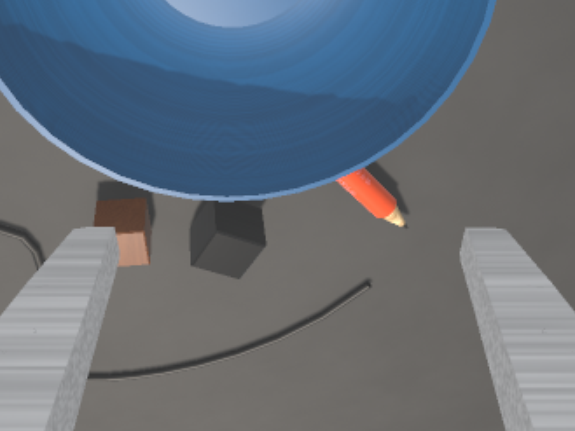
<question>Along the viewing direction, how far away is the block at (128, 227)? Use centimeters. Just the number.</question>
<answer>36.0</answer>
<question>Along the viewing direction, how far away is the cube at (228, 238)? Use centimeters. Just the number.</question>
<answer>36.3</answer>
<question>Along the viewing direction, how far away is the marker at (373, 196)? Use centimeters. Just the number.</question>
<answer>37.7</answer>
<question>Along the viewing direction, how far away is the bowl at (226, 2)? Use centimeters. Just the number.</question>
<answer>29.4</answer>
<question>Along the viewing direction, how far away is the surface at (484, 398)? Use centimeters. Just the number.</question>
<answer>59.9</answer>
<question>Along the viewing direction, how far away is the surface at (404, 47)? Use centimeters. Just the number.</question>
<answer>29.1</answer>
